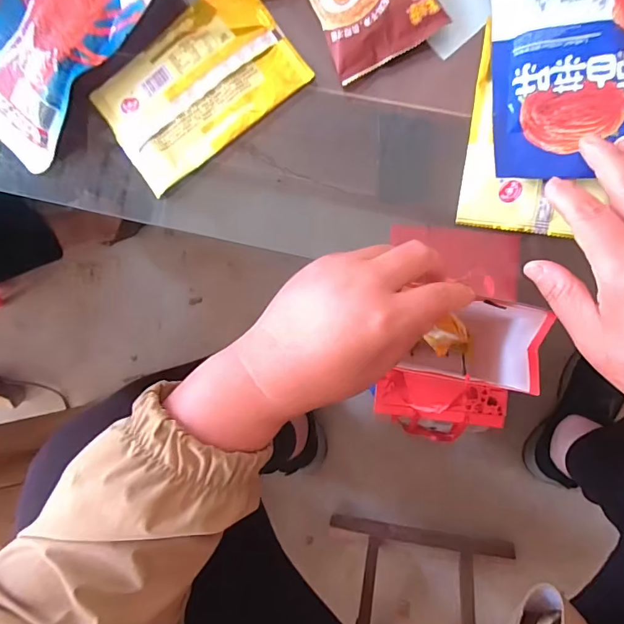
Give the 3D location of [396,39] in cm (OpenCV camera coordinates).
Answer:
(6.5, -20.1, 32.0)

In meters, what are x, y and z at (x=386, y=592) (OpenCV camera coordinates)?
(0.132, 0.481, 0.731)

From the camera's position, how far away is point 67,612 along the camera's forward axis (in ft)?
0.835

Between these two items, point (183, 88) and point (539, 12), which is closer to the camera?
point (539, 12)

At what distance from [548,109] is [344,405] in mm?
614

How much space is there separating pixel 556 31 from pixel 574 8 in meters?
0.019

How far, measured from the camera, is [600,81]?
274 millimetres

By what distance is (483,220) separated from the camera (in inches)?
12.11

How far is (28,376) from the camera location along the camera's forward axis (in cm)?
94.8

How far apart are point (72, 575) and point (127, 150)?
29.2 centimetres

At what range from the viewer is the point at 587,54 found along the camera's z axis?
0.905 ft

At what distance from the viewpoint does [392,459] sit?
0.798 m

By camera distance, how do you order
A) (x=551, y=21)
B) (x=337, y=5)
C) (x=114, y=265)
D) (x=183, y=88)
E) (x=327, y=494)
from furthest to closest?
(x=114, y=265)
(x=327, y=494)
(x=183, y=88)
(x=337, y=5)
(x=551, y=21)

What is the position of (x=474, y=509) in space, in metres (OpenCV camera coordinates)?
(0.300, 0.361, 0.760)

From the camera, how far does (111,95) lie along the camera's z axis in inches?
14.75

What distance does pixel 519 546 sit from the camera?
71.4 cm

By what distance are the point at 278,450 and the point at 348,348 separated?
44.8cm

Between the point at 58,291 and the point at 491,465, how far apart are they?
89.9 cm

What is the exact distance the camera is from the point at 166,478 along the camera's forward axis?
0.256 metres

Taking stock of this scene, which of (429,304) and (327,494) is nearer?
(429,304)

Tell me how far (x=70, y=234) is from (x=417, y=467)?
0.720m

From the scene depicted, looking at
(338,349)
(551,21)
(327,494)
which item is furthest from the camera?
(327,494)

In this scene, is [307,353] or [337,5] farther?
[337,5]
